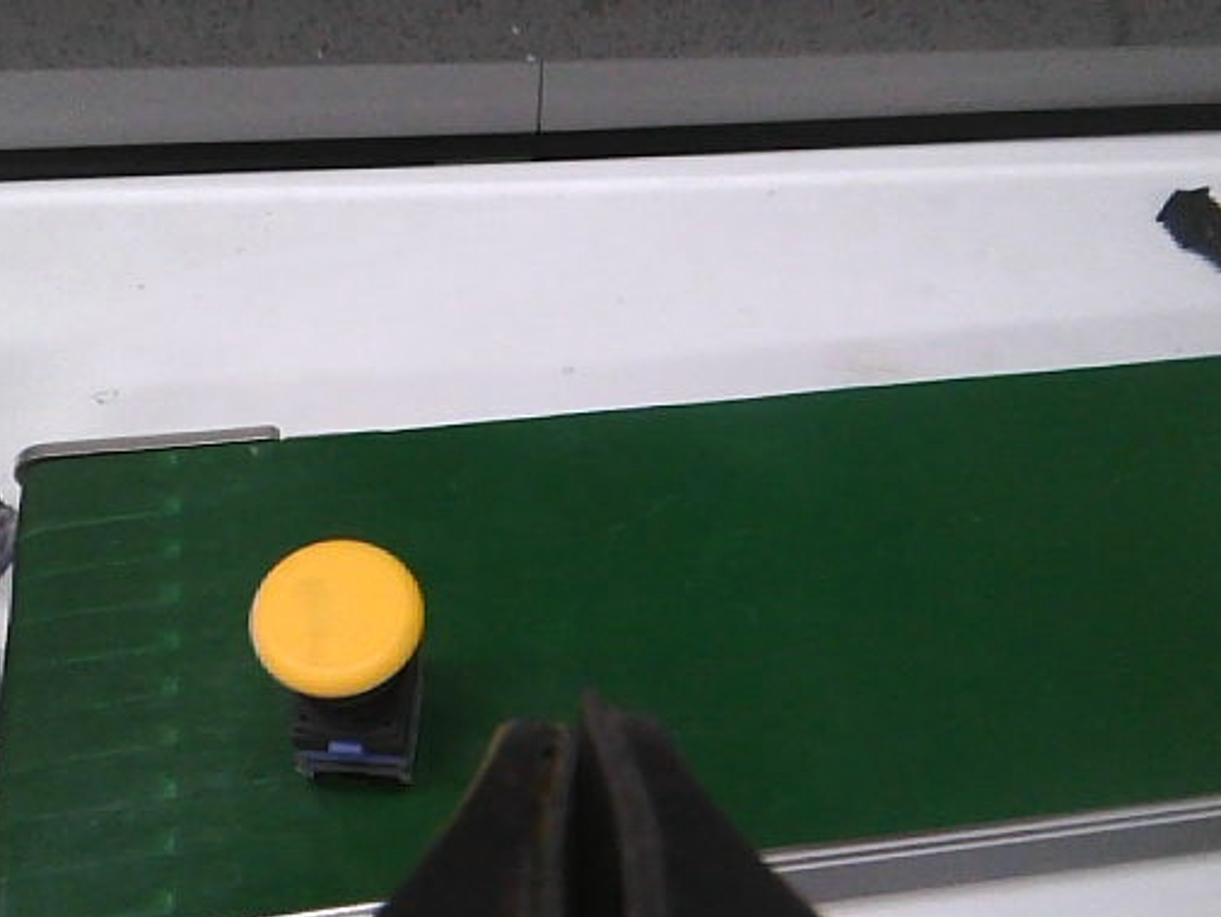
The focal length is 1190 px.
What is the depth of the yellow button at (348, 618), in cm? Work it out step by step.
Real size ≈ 4.0 cm
Opposite edges: (249, 618), (423, 618)
Size in the image = 423 − 249 = 174 px
Distance from the camera = focal length × real size ÷ size in the image = 1190 × 4.0 ÷ 174 = 27.4 cm
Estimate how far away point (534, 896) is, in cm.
7.9
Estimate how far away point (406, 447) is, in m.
0.379
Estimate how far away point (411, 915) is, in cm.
7.7
